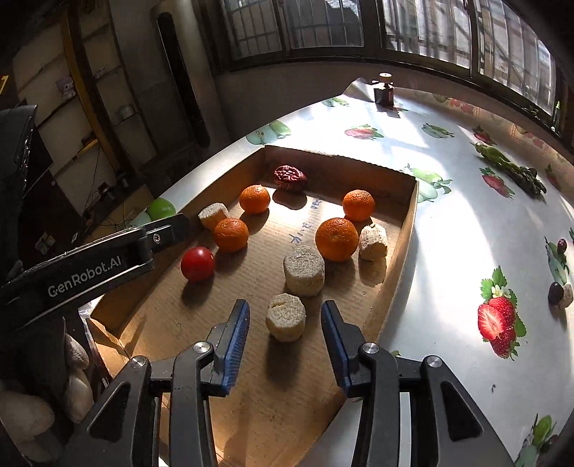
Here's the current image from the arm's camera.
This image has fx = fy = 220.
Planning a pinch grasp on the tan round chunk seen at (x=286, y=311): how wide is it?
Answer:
0.024m
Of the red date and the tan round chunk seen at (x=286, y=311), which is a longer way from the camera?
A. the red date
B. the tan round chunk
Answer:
A
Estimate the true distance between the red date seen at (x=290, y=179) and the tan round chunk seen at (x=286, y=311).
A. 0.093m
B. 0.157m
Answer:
B
